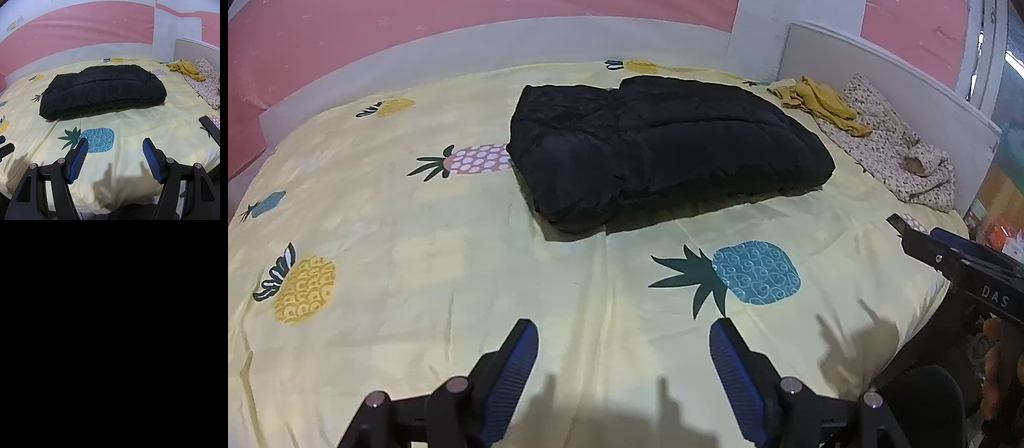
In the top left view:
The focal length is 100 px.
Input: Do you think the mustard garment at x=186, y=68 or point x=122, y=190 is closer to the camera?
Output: point x=122, y=190
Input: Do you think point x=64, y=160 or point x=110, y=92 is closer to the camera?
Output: point x=64, y=160
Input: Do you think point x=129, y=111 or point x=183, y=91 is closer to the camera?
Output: point x=129, y=111
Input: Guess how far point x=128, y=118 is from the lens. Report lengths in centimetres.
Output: 32.8cm
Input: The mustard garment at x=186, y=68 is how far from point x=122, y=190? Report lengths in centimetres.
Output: 84.2cm
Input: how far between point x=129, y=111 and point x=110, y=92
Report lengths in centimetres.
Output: 9.1cm
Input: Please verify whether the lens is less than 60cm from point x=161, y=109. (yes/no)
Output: yes
